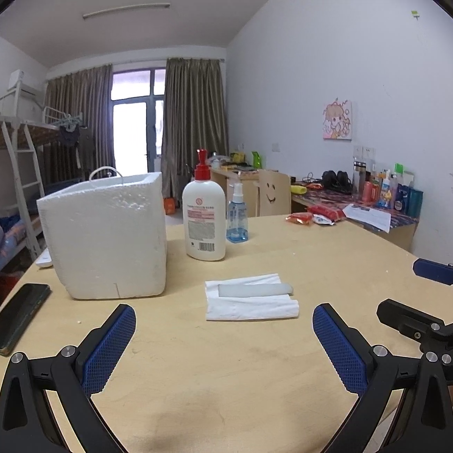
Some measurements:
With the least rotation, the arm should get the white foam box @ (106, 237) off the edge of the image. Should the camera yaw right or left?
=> right
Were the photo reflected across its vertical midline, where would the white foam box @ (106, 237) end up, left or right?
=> right
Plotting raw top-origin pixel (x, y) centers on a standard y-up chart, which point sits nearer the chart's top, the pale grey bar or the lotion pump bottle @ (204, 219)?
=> the pale grey bar
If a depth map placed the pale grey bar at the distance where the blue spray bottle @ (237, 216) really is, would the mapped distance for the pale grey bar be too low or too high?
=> too high
